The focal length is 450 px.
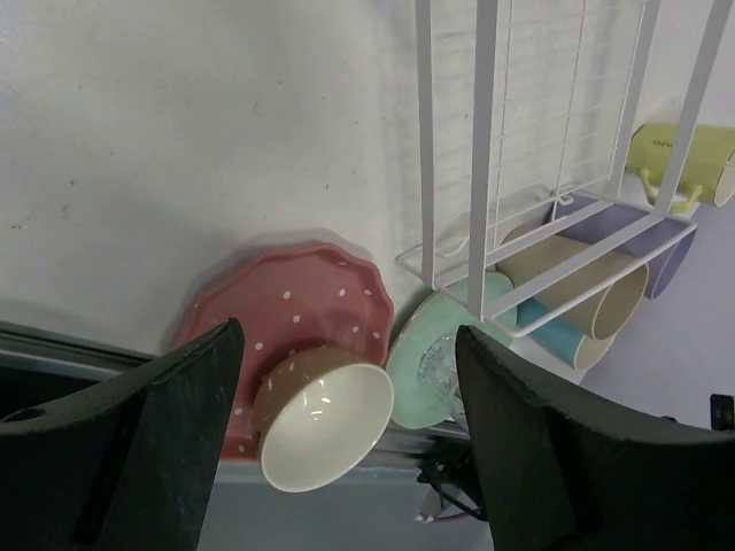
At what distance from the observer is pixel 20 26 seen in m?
0.205

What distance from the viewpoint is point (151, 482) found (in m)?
0.089

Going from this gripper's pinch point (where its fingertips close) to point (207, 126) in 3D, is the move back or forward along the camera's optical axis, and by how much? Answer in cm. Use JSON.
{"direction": "forward", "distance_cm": 11.9}

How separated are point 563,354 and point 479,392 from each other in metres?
0.421

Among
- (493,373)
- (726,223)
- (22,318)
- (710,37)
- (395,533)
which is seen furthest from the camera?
(726,223)

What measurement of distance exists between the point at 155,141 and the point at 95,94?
3.6 centimetres

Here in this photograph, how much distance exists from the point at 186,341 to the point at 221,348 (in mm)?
187

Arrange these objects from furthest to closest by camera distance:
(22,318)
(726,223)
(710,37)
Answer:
(726,223)
(710,37)
(22,318)

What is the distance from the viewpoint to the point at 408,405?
49.1 cm

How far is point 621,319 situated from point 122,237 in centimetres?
44.9

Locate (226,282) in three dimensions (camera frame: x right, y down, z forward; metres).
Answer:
(-0.092, 0.003, 0.297)

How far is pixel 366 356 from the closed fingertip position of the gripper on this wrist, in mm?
276

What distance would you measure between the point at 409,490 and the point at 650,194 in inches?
19.36

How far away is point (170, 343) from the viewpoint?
1.033 feet

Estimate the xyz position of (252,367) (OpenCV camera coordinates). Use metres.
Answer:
(-0.089, 0.070, 0.353)

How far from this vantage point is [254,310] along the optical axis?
0.332m

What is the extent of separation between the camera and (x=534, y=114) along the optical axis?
43.0cm

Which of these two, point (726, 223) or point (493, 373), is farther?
point (726, 223)

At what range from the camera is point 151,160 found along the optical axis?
259 mm

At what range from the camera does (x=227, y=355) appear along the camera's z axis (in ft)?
0.446

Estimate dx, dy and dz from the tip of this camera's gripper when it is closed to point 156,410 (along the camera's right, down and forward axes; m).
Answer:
(-0.037, 0.009, -0.059)

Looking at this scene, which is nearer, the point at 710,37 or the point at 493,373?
the point at 493,373

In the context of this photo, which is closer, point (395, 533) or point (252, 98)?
point (252, 98)

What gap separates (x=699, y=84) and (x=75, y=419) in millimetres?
484

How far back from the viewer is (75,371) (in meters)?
0.283

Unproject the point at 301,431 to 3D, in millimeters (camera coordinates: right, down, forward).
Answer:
(-54, 128, 378)

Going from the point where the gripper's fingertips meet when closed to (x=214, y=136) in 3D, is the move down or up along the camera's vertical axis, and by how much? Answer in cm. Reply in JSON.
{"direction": "up", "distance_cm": 10.5}
